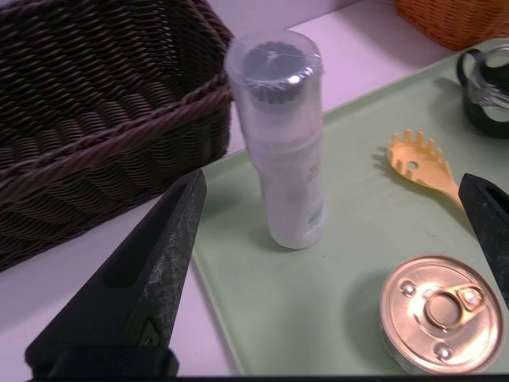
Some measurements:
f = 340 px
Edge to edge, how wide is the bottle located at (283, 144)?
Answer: About 3.8 cm
